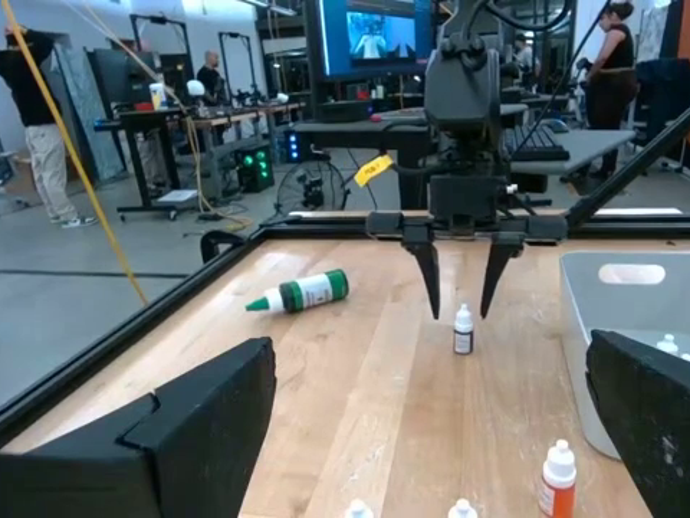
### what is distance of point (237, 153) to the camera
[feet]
15.2 feet

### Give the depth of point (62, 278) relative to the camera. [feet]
10.7 feet

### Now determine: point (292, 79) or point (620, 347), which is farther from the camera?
point (292, 79)

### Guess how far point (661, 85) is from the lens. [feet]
12.2 feet

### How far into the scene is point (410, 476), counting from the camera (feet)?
1.0 feet

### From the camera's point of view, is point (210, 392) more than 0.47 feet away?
no

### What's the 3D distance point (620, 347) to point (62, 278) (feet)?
12.2 feet

